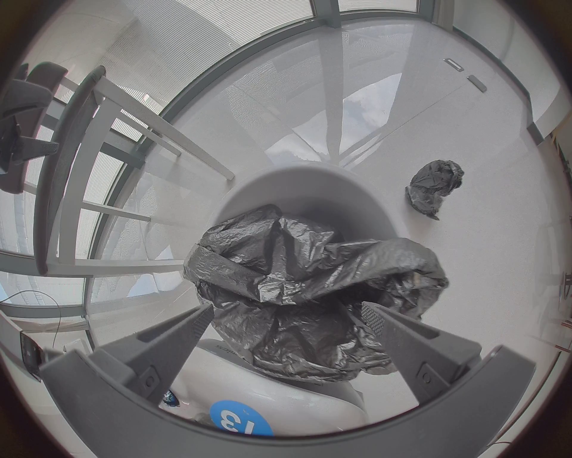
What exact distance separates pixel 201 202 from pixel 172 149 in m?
0.328

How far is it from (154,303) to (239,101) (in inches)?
37.36

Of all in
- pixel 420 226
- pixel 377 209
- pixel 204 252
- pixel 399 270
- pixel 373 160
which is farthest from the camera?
pixel 373 160

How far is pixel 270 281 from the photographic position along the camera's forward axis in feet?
0.631

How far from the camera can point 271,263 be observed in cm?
20.1

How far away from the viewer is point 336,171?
14.2 centimetres

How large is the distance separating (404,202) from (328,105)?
38.4 cm

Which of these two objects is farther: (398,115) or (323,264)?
(398,115)

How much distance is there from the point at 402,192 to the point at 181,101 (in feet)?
3.584

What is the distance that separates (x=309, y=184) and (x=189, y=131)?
0.754 m

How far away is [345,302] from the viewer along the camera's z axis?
0.166m

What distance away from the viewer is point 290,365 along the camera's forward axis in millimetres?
119

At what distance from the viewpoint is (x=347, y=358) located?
115 mm

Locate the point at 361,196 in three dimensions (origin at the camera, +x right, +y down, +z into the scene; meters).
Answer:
(0.077, -0.033, 0.144)

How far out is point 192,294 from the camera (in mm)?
461

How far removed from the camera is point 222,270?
0.166 meters

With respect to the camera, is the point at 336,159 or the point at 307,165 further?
the point at 336,159

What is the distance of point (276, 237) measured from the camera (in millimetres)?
195

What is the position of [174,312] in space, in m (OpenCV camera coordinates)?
(-0.429, 0.320, 0.478)

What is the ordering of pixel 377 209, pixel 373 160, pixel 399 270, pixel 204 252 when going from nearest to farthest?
pixel 399 270, pixel 377 209, pixel 204 252, pixel 373 160

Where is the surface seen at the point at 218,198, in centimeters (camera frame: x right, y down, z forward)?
(-21.5, -10.1, 47.4)

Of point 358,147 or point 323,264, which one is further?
point 358,147
